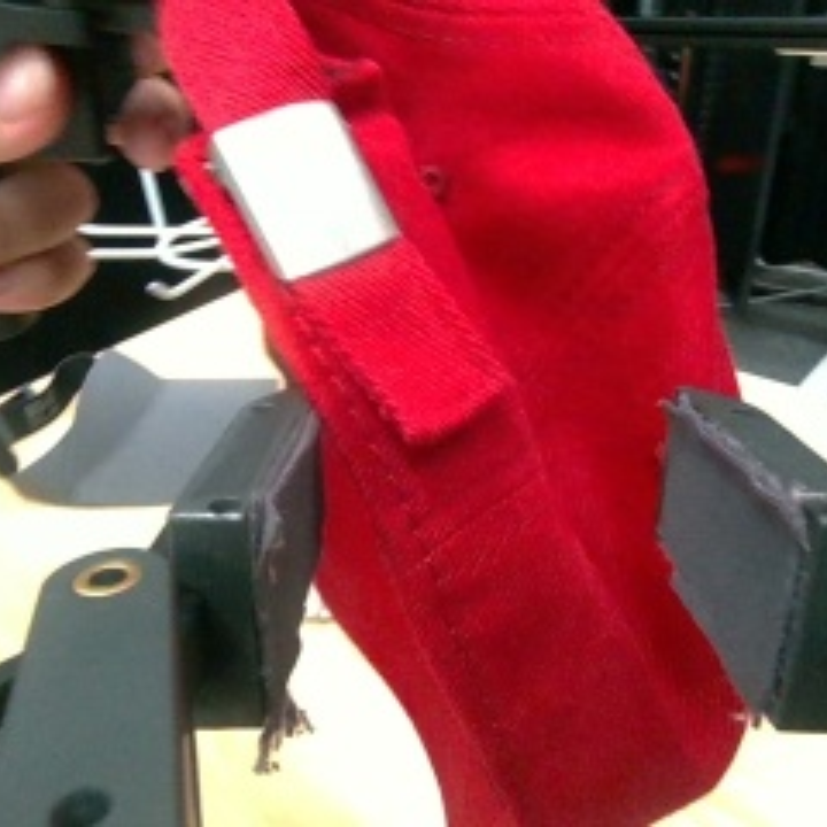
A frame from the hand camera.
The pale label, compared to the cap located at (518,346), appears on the left side in the image.
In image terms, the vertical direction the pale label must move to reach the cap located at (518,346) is down.
